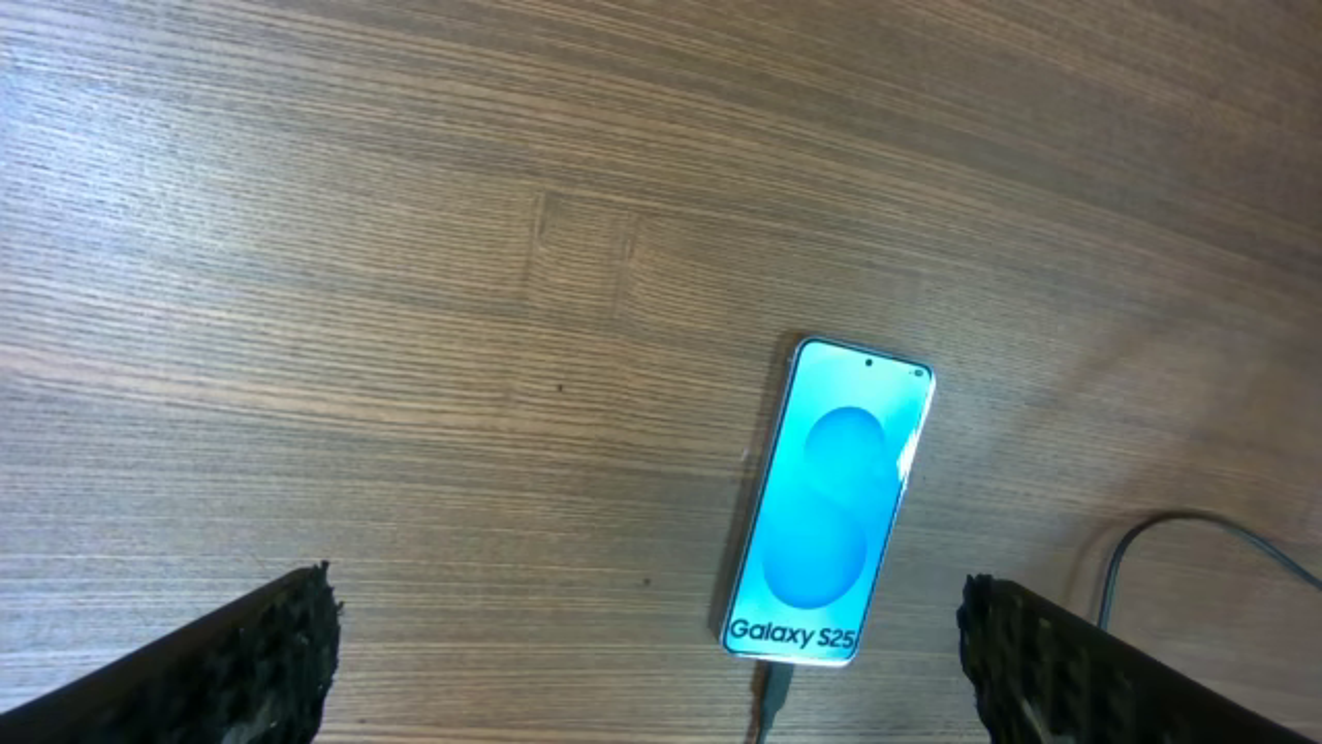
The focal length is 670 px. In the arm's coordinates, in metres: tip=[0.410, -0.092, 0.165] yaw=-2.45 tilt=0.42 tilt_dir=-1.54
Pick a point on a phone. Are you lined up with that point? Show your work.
Phone: at (856, 401)
Going straight down, the gripper lands at: (541, 401)
Offset right in the image ≈ 0.136 m
Offset up in the image ≈ -0.004 m
Image right, in the arm's axes = (cos(yaw), sin(yaw)) = (cos(-2.45), sin(-2.45)) = (-0.770, -0.638)
Image up, in the arm's axes = (-sin(yaw), cos(yaw)) = (0.638, -0.770)
Move = offset right × image right + offset up × image up = 0.136 × (-0.770, -0.638) + (-0.004) × (0.638, -0.770) = (-0.107, -0.084) m
Goal = tip + move = (0.410, -0.092) + (-0.107, -0.084) = (0.303, -0.176) m
Length of the move = √((-0.107)² + (-0.084)²) = 0.136 m
Lined up (within 0.02 m)? 0.136 ≥ 0.02, so no
